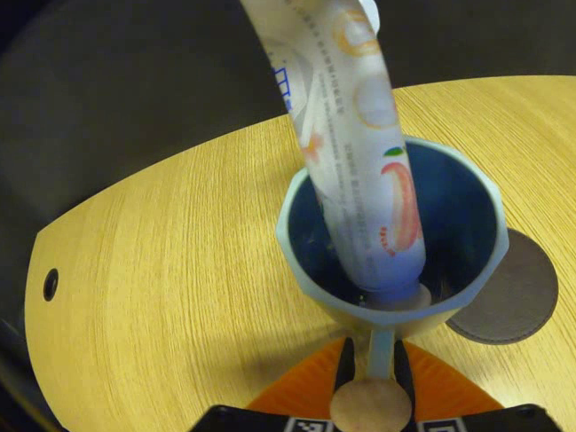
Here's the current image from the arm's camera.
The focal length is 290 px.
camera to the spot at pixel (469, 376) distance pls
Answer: 13.2 centimetres
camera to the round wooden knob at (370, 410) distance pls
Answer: 6.4 centimetres
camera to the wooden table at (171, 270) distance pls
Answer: 26.7 centimetres
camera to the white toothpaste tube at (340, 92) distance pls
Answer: 7.8 centimetres
